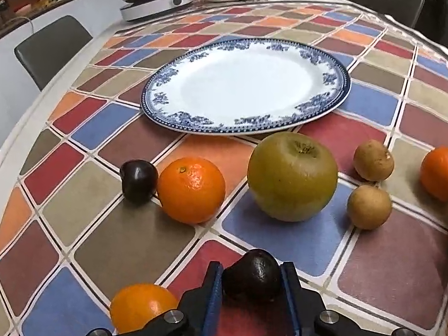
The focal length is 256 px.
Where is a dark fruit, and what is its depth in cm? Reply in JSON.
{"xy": [252, 275], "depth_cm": 10.7}
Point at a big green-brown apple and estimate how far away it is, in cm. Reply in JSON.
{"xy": [292, 176], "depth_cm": 11.8}
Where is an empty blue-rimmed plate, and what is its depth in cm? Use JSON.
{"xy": [250, 86], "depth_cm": 23.8}
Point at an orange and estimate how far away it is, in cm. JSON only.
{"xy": [192, 189], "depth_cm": 13.4}
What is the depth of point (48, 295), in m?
0.127
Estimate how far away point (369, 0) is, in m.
0.573
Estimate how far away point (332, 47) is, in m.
0.308
